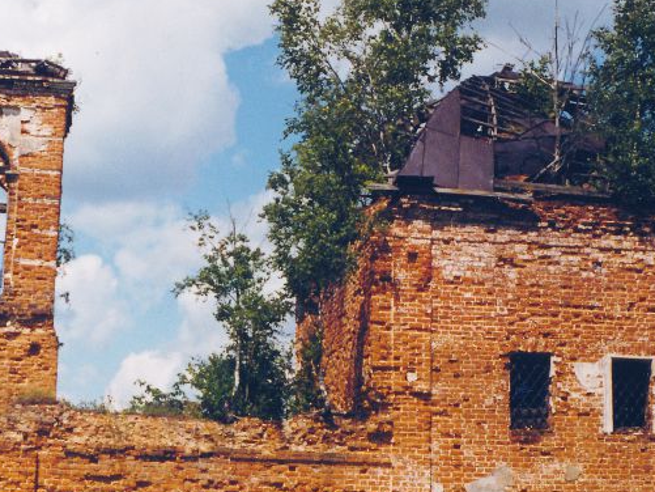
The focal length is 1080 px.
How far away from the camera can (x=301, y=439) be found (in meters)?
13.8

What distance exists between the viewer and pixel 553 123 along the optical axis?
16.9m

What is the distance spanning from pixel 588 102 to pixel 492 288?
397 cm

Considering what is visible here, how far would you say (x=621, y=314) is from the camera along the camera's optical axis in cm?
1451

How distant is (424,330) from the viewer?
1407 centimetres

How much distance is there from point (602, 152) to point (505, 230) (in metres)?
2.27

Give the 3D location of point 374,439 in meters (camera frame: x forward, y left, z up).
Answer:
(13.72, -0.60, -2.46)

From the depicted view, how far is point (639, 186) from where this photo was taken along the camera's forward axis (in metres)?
14.7

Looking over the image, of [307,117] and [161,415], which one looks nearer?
[161,415]

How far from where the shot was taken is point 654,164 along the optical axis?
1470 centimetres

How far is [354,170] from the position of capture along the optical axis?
1694 cm

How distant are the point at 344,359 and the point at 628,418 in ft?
13.8

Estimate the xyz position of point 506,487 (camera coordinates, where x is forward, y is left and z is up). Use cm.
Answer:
(1373, -230, -310)

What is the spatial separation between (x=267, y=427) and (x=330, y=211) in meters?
4.30

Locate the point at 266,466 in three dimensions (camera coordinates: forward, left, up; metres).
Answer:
(13.59, 0.77, -2.77)

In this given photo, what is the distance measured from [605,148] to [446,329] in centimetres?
382

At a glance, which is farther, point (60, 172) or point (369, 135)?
point (369, 135)

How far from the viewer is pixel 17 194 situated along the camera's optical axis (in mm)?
15453

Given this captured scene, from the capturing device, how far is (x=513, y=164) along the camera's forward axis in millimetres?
16182

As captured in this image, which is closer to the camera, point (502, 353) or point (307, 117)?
point (502, 353)

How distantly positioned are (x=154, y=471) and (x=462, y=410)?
3.96 metres
